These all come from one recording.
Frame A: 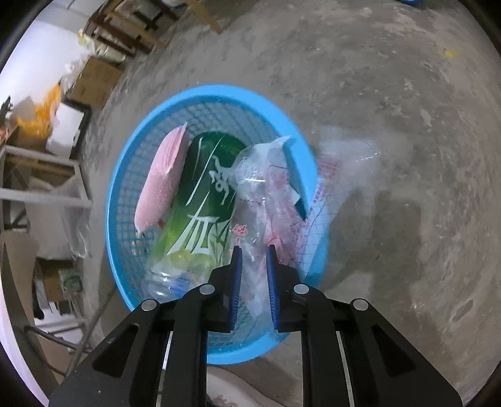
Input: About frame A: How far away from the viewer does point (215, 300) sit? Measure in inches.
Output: Around 2.8 in.
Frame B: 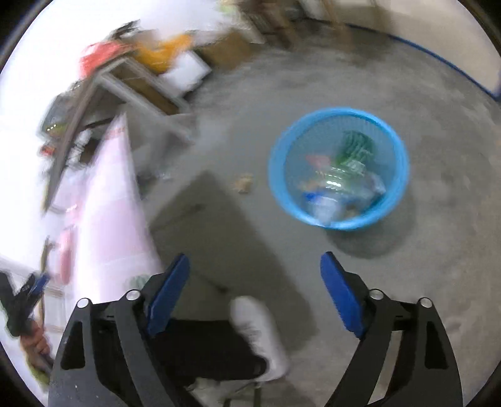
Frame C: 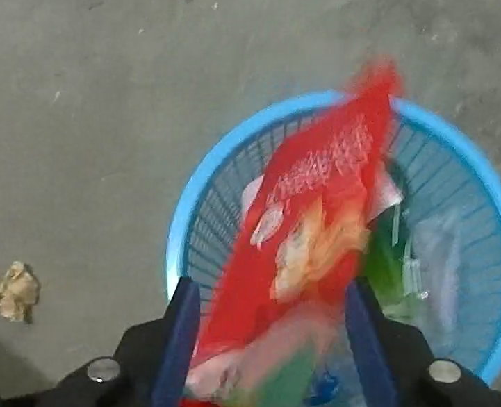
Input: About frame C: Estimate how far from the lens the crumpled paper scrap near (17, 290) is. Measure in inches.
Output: 17.6 in.
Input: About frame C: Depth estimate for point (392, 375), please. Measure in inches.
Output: The camera is 3.1 in from point (392, 375).
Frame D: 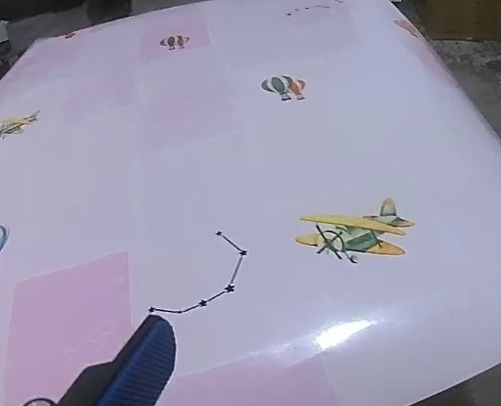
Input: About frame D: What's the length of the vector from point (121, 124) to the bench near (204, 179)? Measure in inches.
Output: The distance is about 5.3 in.
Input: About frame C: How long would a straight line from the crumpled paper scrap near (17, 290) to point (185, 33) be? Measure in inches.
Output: I get 16.0 in.
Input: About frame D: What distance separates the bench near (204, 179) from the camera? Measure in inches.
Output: I'd say 12.5 in.
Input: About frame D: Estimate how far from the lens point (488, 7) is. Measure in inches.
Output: 49.9 in from the camera.
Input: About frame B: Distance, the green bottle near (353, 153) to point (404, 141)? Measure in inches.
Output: It comes to 11.4 in.
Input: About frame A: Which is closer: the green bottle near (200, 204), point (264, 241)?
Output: It's point (264, 241).
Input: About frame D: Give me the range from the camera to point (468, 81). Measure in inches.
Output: 46.7 in from the camera.
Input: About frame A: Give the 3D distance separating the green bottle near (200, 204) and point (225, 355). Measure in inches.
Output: Roughly 4.6 in.
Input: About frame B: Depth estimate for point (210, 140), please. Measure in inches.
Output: I'd say 36.0 in.
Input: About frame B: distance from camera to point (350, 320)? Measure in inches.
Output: About 2.7 in from the camera.
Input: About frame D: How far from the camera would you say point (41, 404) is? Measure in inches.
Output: The depth is 2.9 in.
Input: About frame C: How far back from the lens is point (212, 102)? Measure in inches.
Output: The camera is 20.9 in from point (212, 102).
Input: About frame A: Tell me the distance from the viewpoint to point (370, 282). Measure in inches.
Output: I'd estimate 9.9 in.
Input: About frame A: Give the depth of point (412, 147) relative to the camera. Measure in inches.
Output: It's roughly 9.5 in from the lens.
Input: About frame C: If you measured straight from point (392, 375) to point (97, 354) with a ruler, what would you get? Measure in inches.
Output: approx 17.3 in
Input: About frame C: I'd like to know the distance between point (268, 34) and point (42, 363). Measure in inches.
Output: 20.5 in
